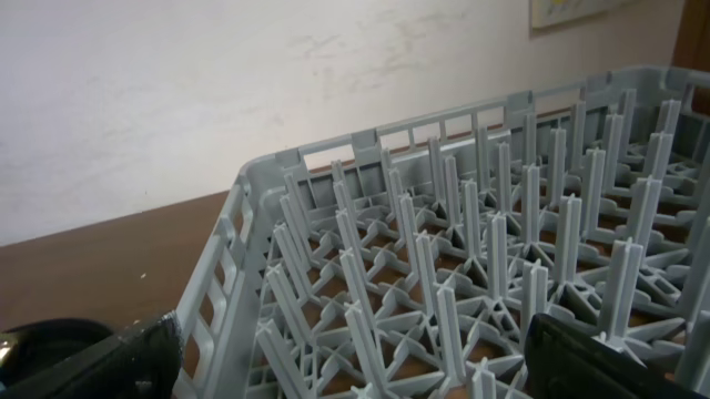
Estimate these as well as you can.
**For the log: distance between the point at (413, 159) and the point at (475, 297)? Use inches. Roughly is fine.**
Around 8 inches.

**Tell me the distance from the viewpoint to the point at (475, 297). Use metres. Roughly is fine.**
Around 0.29 metres.

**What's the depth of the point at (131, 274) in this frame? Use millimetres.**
483 millimetres.

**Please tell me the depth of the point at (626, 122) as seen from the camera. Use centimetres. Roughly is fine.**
Close to 42 centimetres.

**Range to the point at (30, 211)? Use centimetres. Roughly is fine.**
The depth is 61 centimetres.

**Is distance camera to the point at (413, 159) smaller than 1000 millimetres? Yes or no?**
yes

